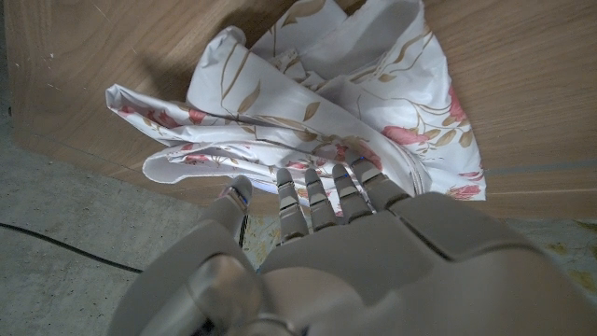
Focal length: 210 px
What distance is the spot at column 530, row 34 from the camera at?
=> 14.6 cm
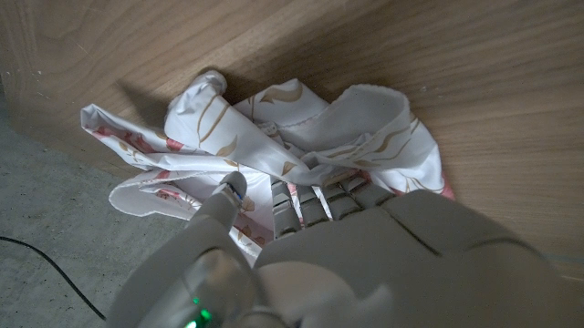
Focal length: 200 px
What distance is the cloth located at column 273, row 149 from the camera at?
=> 11.7 cm
